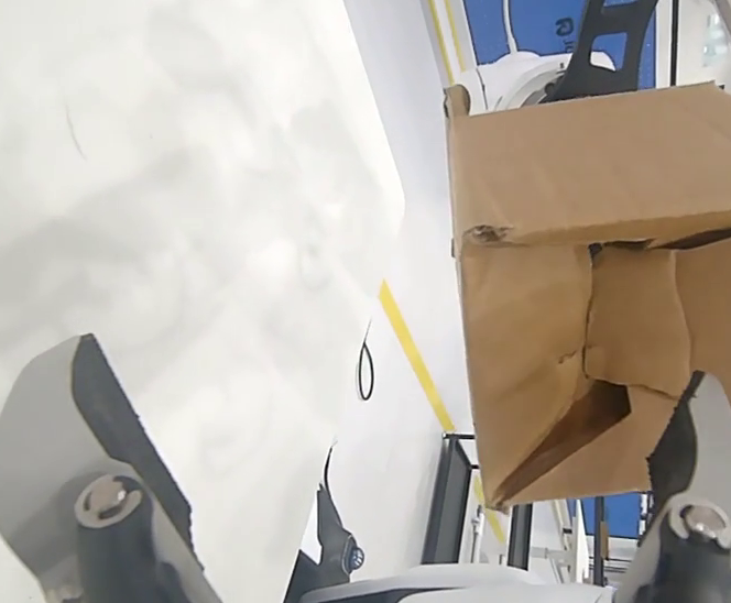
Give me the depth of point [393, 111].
229.6 centimetres
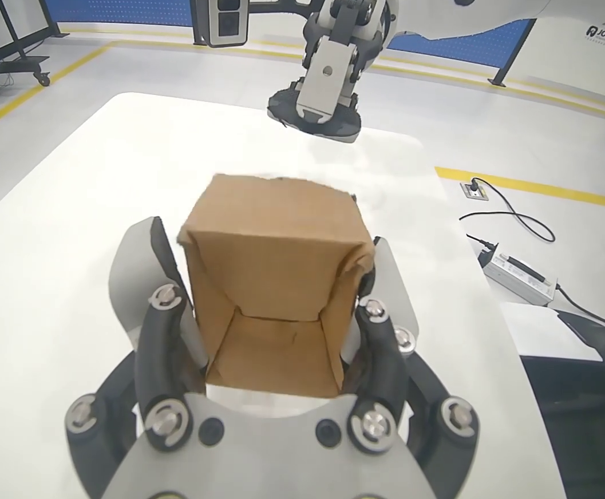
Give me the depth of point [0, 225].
25.7 centimetres
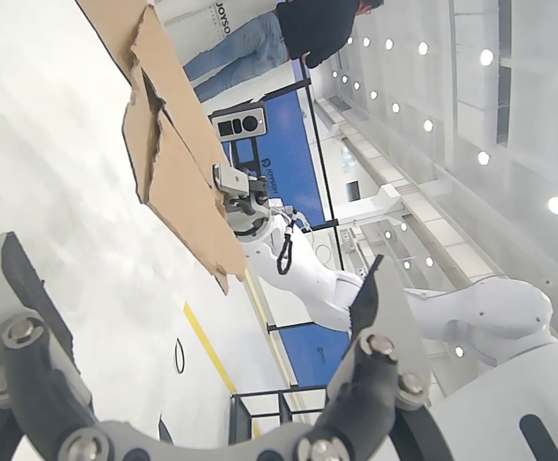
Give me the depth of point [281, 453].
6.0 centimetres
